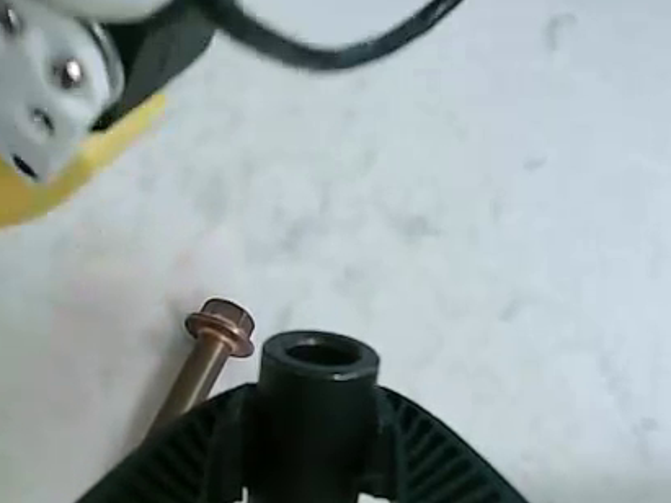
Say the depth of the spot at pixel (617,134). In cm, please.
32.3

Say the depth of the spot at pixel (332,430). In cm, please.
11.9

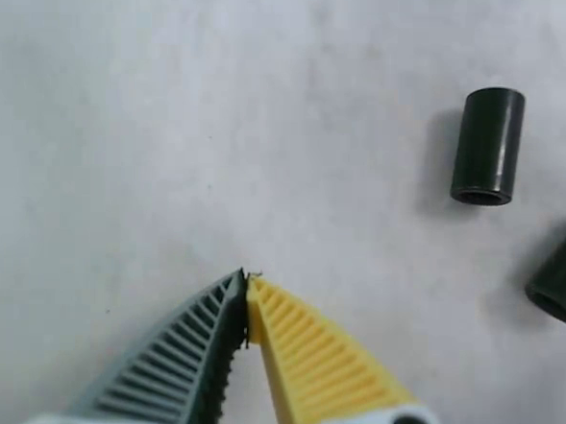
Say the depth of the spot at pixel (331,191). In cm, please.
15.1

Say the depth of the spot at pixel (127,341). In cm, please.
14.7

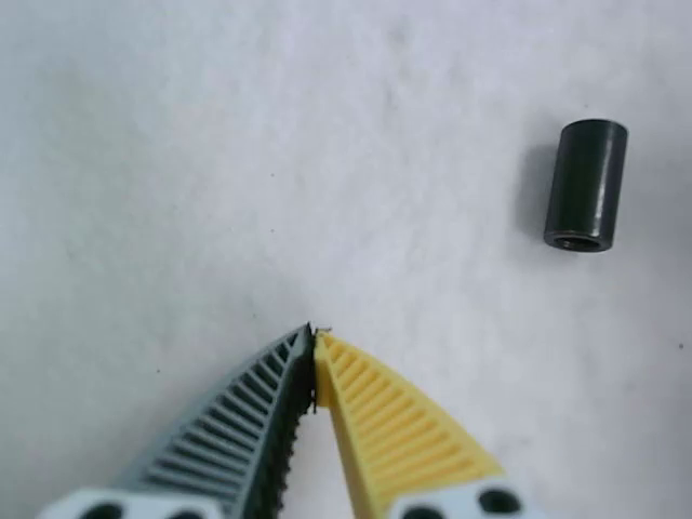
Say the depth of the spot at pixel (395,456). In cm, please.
8.6

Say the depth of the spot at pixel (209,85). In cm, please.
16.5

